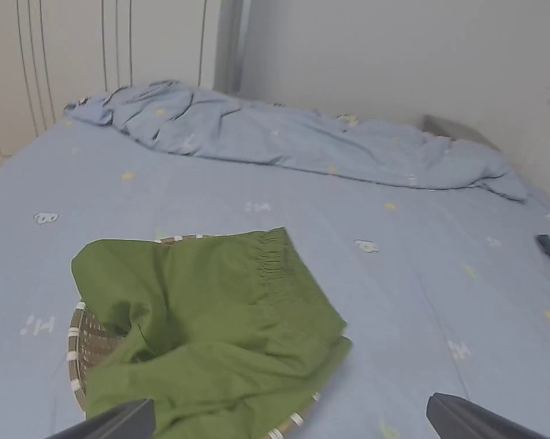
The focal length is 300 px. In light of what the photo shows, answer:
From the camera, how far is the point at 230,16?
1338mm

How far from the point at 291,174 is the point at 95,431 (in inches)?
27.99

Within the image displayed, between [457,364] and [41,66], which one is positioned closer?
[457,364]

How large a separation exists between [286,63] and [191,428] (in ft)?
5.742

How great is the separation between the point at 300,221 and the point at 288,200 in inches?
2.90

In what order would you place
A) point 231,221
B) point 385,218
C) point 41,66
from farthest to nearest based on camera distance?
point 41,66 → point 385,218 → point 231,221

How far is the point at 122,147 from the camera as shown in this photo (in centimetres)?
75.2

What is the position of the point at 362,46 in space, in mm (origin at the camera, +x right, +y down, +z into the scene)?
(474, -981, 1530)

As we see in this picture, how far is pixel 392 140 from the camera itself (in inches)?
36.90

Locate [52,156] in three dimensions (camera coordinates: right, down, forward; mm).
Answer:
(-583, -180, 682)

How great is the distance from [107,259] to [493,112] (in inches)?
91.62

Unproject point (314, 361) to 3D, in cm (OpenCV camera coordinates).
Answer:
(3.5, 12.8, 24.9)

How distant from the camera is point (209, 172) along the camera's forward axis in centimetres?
69.9

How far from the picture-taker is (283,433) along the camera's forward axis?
217 millimetres

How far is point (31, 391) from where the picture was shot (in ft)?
0.835

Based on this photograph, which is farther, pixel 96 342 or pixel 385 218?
pixel 385 218

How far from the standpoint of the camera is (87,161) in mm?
674

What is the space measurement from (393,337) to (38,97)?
5.295 ft

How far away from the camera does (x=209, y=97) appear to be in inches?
38.31

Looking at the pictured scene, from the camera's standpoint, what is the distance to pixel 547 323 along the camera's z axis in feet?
1.507

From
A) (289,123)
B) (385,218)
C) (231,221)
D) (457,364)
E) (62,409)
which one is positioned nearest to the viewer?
(62,409)

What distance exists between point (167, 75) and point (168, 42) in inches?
5.29

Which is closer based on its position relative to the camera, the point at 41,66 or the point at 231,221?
the point at 231,221
